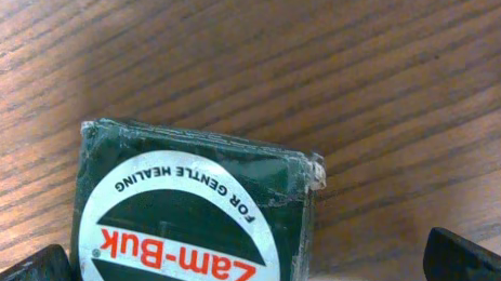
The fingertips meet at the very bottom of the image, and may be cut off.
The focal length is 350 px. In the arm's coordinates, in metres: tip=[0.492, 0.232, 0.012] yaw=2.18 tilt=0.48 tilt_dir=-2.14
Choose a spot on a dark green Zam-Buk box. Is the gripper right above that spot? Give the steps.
Dark green Zam-Buk box: pixel (192, 231)
Where the gripper would land: (236, 270)
Error right in the picture ~ -0.009 m
Error up in the picture ~ 0.013 m
Picture right, in the arm's axes = (cos(yaw), sin(yaw)) = (cos(2.18), sin(2.18)) = (-0.572, 0.820)
Picture up, in the arm's axes = (-sin(yaw), cos(yaw)) = (-0.820, -0.572)
Move = error right * picture right + error up * picture up = -0.009 * (-0.572, 0.820) + 0.013 * (-0.820, -0.572) = (-0.006, -0.015) m
Target = tip + move = (0.492, 0.232) + (-0.006, -0.015) = (0.486, 0.217) m
Distance to move = sqrt((-0.006)**2 + (-0.015)**2) = 0.016 m
Lined up (within 0.02 m)? 0.016 < 0.02, so yes
